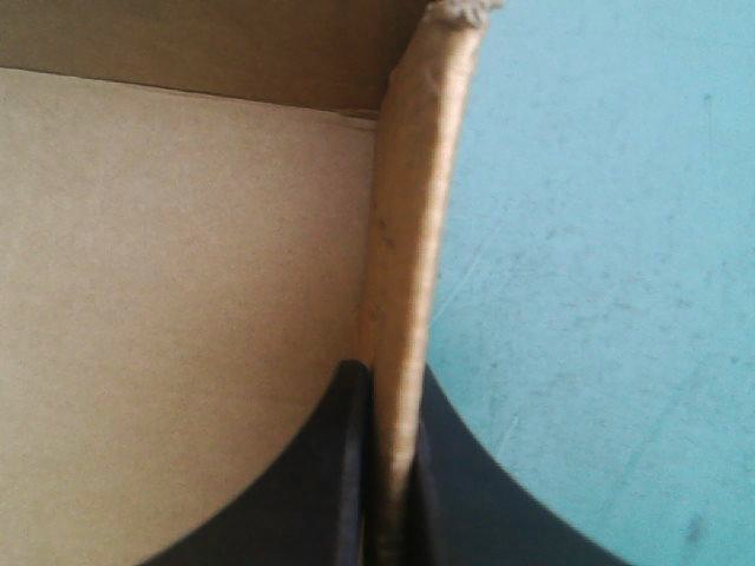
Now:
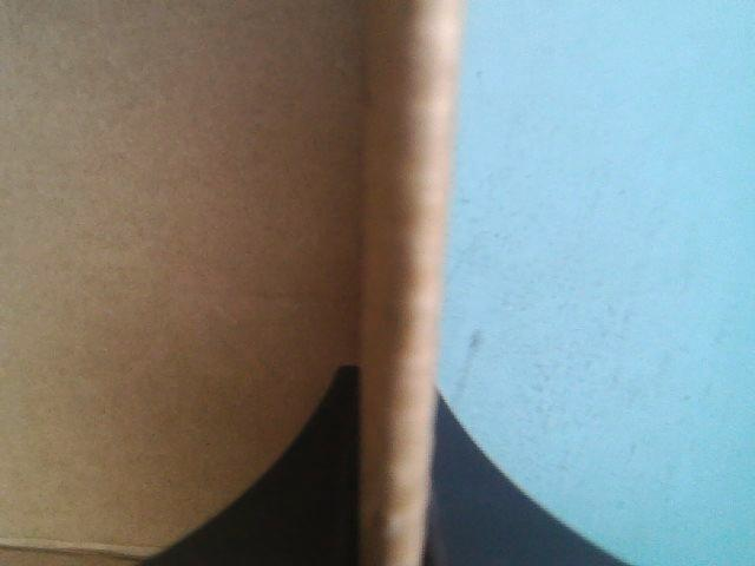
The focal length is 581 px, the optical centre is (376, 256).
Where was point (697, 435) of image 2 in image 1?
out of view
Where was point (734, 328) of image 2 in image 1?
out of view
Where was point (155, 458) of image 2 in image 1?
out of view
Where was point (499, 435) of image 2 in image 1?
out of view
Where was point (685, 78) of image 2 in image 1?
out of view
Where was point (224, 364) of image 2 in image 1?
out of view
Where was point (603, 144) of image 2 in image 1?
out of view
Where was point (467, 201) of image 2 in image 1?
[739, 272]
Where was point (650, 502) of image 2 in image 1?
out of view
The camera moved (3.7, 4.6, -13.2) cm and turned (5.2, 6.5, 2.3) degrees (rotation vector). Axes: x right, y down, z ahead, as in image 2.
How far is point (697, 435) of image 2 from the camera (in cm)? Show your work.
Same point in image 1: out of view, so can't triangulate
Estimated depth ~ 33.4 cm
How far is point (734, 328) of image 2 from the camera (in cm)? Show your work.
Same point in image 1: out of view, so can't triangulate
Estimated depth ~ 33.9 cm
